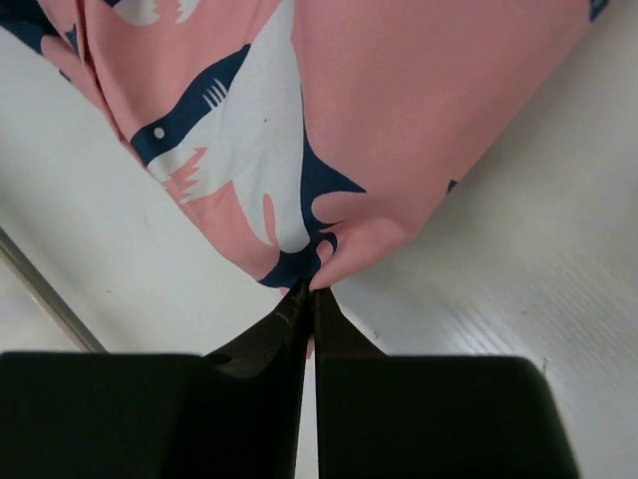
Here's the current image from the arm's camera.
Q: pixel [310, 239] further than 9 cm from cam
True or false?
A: True
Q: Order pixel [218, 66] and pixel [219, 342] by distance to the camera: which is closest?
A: Pixel [218, 66]
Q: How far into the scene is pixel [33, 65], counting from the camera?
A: Approx. 22.7 cm
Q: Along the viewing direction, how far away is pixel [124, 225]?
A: Approx. 24.6 cm
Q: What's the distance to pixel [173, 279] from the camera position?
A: Approx. 24.5 cm
